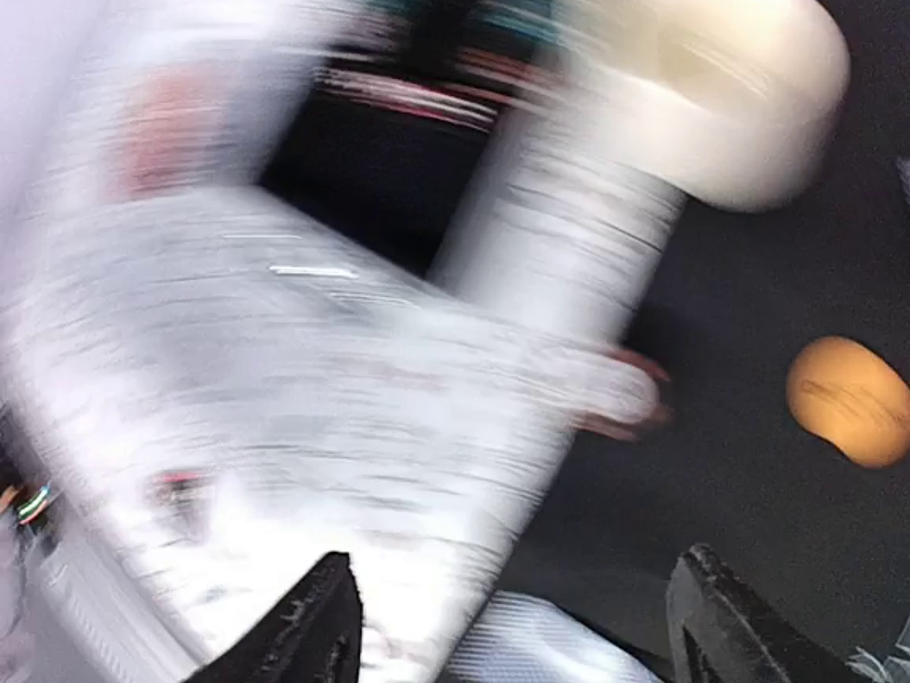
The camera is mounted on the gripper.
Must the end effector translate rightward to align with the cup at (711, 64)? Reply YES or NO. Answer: YES.
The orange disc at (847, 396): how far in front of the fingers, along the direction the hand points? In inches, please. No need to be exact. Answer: 5 in.
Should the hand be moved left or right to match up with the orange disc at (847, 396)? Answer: Right.
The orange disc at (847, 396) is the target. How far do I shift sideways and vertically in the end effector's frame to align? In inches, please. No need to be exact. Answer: Right: 6 in, down: 2 in.
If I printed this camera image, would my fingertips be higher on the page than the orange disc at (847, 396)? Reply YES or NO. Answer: NO.
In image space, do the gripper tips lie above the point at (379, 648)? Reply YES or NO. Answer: YES.
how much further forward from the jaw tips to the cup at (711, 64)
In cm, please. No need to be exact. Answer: 15 cm.
